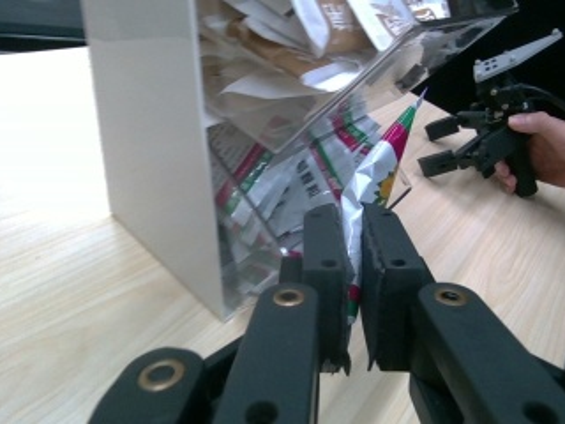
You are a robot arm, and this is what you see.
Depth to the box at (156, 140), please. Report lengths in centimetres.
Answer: 20.5 cm.
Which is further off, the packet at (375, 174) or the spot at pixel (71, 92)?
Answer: The spot at pixel (71, 92).
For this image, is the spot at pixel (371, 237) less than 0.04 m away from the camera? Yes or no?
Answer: No.
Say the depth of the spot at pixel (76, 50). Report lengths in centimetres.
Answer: 45.6 cm.
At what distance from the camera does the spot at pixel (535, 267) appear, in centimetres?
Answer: 34.9 cm.
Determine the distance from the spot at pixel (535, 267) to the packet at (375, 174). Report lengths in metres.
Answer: 0.324 m.
